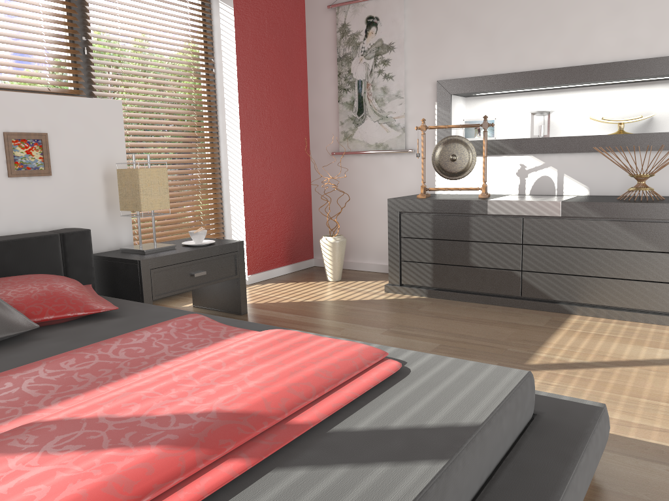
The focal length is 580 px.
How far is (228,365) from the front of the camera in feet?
4.73

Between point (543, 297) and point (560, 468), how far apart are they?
2080 millimetres

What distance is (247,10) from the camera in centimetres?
393

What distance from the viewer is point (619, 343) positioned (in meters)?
2.63

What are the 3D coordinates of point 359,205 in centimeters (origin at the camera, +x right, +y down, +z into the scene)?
(19, -34, 444)

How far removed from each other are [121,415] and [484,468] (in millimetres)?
751

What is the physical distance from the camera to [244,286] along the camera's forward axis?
3.29m

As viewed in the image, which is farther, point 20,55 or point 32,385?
point 20,55

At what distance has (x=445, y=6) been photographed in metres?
3.85

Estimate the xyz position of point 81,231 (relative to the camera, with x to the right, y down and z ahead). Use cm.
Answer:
(-118, -9, 271)

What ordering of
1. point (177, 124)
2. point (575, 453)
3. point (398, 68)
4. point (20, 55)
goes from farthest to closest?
point (398, 68)
point (177, 124)
point (20, 55)
point (575, 453)

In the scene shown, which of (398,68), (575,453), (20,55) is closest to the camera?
(575,453)

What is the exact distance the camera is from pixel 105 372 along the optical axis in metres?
1.49

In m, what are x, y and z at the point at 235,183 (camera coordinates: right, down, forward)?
(-0.69, -0.47, 4.04)

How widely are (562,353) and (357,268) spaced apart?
2.18 meters

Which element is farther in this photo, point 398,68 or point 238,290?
point 398,68

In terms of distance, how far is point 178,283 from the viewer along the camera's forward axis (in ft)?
9.49

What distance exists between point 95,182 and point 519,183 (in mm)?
2545

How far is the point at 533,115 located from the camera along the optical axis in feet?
12.3

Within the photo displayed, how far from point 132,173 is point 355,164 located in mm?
1961

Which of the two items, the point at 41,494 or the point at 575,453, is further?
the point at 575,453

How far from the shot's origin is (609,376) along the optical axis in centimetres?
225

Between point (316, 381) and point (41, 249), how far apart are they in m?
1.77
